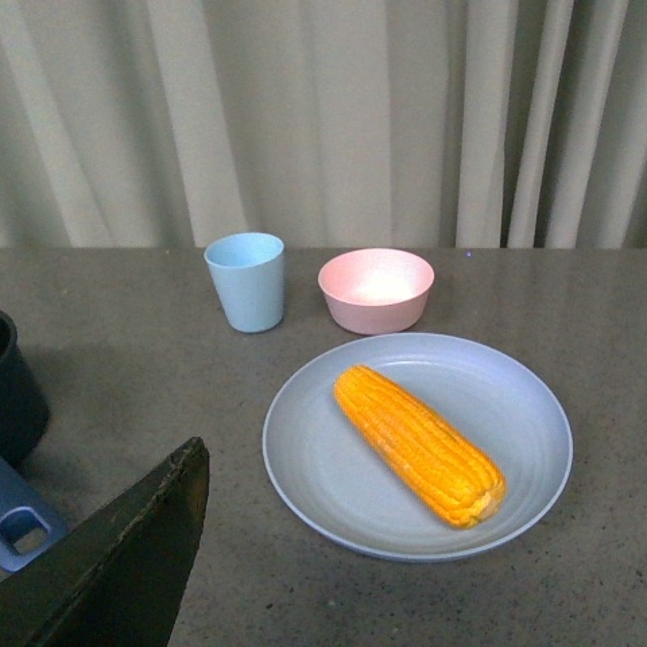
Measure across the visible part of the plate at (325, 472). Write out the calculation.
Physical size: about 21.6 cm
Edge pixels: (263, 447), (572, 447)
Size in pixels = 572 - 263 = 309 px
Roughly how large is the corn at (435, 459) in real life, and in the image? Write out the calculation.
Physical size: about 15.1 cm
Edge pixels: (347, 370), (491, 515)
Size in pixels = sqrt((491 - 347)^2 + (515 - 370)^2) = 204 px
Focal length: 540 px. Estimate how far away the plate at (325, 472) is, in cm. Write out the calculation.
Depth = focal length * physical size / size in pixels = 540 * 21.6 / 309 = 37.7 cm
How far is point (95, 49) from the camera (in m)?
0.582
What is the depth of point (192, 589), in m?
0.320
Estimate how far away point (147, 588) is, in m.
0.078
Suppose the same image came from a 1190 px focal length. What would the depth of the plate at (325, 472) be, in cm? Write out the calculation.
Depth = focal length * physical size / size in pixels = 1190 * 21.6 / 309 = 83.2 cm
